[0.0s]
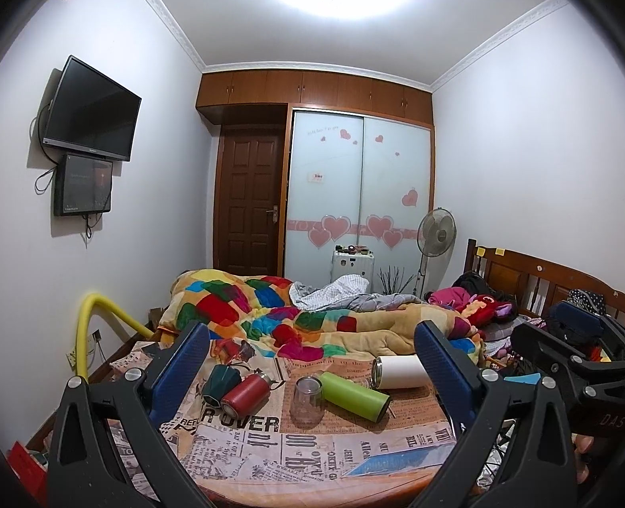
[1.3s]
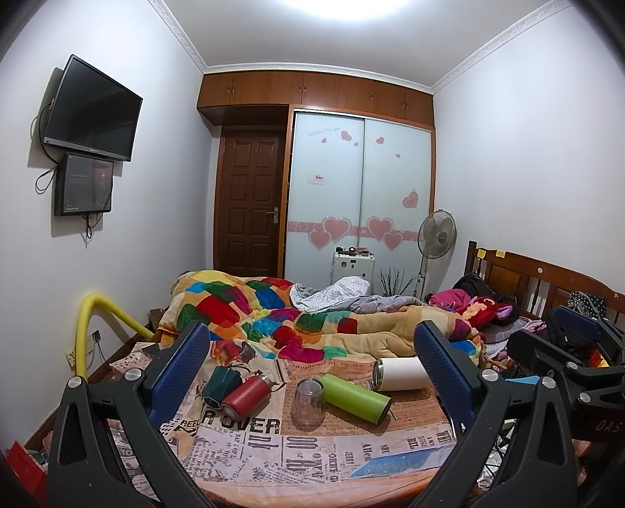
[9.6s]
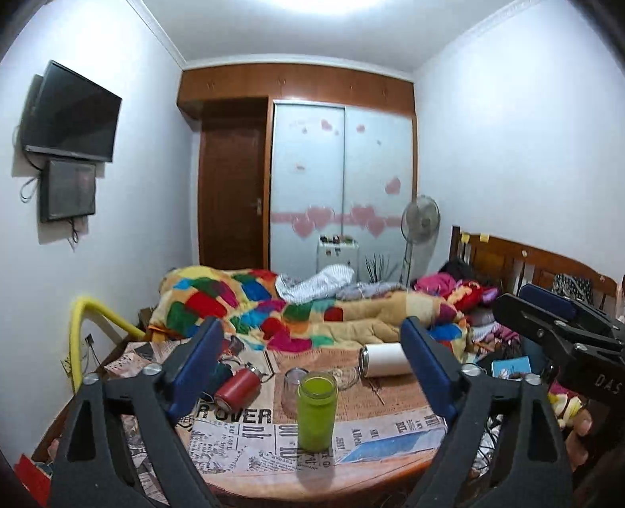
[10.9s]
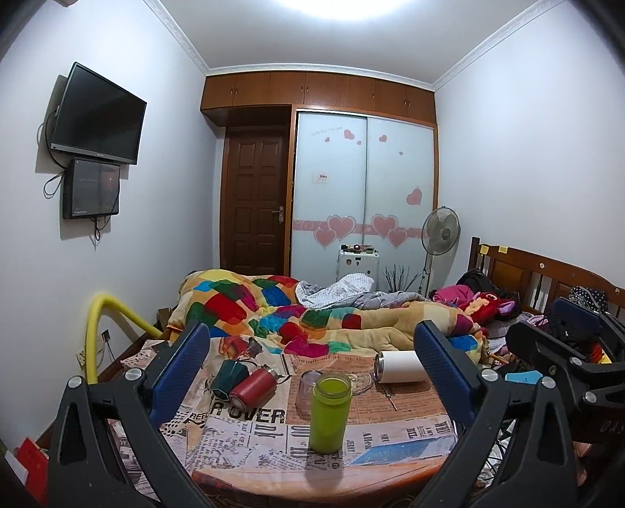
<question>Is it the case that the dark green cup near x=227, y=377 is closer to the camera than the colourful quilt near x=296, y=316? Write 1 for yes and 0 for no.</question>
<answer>1</answer>
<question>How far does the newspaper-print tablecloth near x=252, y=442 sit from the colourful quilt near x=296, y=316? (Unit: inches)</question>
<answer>28 in</answer>
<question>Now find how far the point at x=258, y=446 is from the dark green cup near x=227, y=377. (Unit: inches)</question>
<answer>7 in</answer>
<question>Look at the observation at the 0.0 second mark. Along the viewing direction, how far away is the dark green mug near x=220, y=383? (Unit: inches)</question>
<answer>17 in</answer>
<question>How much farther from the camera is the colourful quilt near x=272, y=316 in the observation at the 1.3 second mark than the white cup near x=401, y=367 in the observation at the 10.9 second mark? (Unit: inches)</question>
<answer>23 in</answer>
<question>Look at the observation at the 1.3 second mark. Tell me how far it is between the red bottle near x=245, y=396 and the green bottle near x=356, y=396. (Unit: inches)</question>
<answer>9 in</answer>
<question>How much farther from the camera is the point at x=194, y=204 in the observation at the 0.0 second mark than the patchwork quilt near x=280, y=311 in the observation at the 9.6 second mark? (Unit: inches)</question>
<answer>56 in</answer>
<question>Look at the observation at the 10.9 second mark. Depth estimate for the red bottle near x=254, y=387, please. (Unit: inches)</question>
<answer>18 in</answer>
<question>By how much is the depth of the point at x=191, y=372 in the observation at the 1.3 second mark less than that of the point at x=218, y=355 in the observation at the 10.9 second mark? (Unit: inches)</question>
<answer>25 in</answer>
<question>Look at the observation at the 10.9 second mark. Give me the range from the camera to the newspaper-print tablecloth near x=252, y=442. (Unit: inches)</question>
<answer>14 in</answer>
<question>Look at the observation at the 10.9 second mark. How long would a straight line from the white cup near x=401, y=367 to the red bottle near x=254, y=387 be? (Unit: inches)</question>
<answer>13 in</answer>
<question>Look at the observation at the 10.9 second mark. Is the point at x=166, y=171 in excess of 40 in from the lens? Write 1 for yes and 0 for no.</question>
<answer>1</answer>
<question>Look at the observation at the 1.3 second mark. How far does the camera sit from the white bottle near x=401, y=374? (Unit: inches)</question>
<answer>19 in</answer>
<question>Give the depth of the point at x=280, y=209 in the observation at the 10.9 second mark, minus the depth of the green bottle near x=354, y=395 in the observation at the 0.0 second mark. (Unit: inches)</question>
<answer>99 in</answer>
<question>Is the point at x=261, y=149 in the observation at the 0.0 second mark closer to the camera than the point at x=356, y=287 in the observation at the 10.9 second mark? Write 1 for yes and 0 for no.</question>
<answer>0</answer>
